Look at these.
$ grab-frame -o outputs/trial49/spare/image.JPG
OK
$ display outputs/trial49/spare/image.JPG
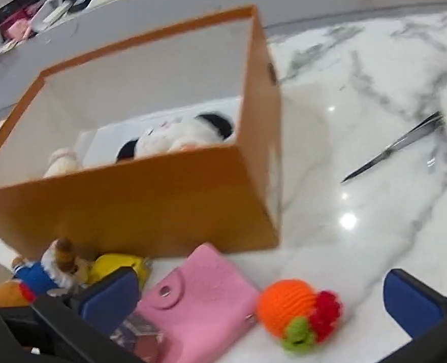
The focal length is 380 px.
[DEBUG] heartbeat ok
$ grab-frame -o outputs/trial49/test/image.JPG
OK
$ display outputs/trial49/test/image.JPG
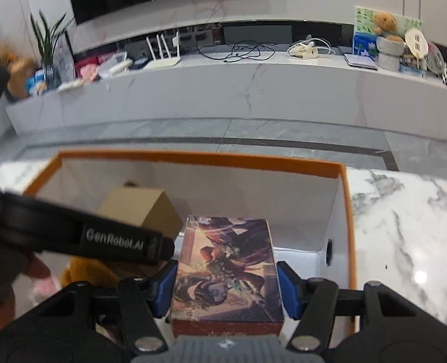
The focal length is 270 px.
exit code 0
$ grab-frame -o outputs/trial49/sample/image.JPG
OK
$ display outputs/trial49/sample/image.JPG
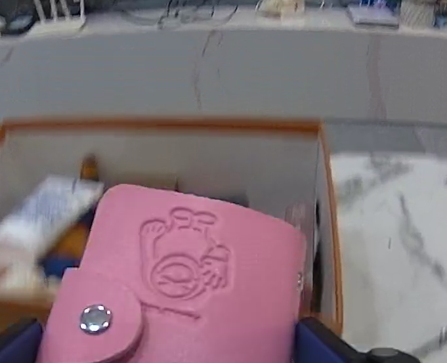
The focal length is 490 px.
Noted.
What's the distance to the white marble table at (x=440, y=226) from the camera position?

46.8 centimetres

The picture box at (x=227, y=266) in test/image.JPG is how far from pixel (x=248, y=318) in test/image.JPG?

2.9 centimetres

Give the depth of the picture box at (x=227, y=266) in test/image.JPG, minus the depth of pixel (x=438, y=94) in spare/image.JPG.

-24.1 centimetres

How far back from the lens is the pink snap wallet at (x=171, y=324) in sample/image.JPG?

11.5 centimetres

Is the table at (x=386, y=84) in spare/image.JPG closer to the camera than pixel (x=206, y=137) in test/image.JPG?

Yes

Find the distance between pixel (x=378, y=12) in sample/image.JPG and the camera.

152.4 centimetres

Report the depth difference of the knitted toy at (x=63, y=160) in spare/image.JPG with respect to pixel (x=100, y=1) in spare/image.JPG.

-110.9 centimetres

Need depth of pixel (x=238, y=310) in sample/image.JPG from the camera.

12.0 centimetres

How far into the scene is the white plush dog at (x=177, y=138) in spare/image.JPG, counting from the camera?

33.3 centimetres

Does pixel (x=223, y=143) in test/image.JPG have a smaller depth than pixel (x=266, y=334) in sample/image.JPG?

No

